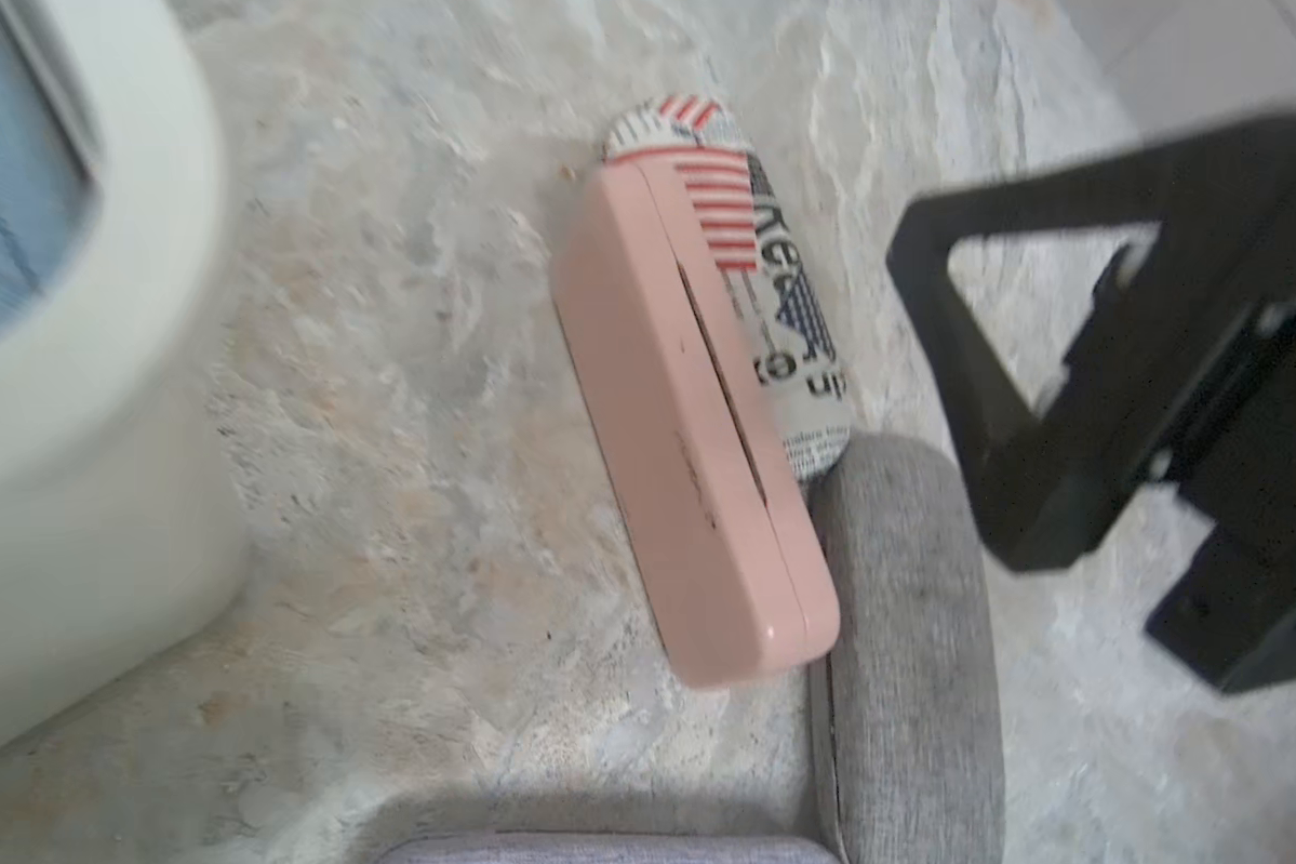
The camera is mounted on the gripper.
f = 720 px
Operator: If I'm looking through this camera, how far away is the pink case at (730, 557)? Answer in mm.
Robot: ~211 mm
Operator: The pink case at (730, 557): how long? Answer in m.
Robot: ~0.159 m
